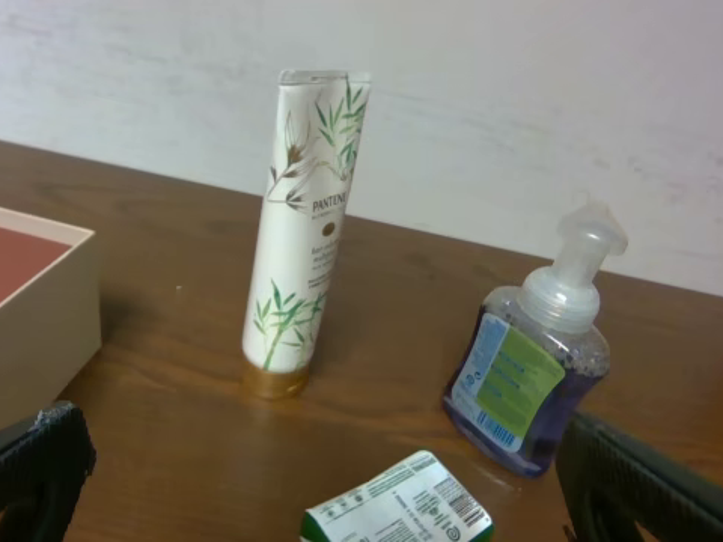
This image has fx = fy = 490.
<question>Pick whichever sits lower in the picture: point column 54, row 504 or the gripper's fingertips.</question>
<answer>point column 54, row 504</answer>
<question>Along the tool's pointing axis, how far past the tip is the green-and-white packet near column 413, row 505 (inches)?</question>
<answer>about 4.2in</answer>
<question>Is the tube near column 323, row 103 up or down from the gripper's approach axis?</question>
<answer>up</answer>
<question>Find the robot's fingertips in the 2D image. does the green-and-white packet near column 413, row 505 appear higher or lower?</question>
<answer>lower</answer>
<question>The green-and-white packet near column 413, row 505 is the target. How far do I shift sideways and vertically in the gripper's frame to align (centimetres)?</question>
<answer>4.9cm to the right; 14.4cm down</answer>
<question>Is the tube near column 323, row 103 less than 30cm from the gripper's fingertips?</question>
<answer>yes</answer>
